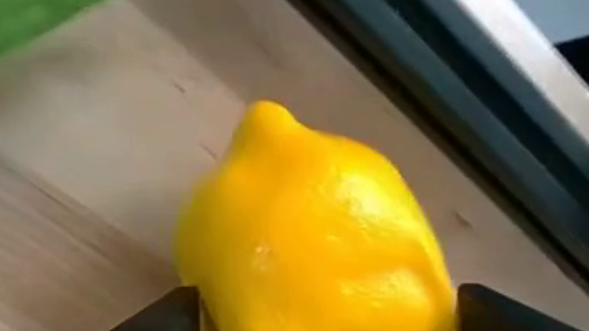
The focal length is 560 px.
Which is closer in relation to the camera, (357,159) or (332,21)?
(357,159)

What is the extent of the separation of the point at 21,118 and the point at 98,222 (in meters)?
0.027

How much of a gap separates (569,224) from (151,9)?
0.111 m

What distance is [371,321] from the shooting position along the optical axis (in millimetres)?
91

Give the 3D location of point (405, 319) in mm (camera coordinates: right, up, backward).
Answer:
(19, -26, -93)

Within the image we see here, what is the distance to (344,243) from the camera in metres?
0.093

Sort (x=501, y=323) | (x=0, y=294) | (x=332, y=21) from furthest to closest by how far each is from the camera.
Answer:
1. (x=332, y=21)
2. (x=0, y=294)
3. (x=501, y=323)

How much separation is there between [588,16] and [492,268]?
0.079 meters

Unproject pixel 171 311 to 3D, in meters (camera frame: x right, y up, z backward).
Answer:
(-0.020, -0.024, -0.089)

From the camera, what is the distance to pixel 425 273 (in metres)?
0.096

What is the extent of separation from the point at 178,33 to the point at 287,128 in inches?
1.69

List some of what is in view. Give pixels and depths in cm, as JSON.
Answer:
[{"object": "yellow lemon", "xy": [314, 280], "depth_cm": 9.1}]

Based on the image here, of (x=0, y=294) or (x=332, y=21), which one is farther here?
(x=332, y=21)

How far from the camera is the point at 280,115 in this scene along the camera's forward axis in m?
0.104

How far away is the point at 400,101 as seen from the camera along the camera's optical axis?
5.65 inches

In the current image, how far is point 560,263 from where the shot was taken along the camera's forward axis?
16.1 centimetres

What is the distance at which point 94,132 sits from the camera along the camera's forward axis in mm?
122

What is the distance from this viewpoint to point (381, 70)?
140mm
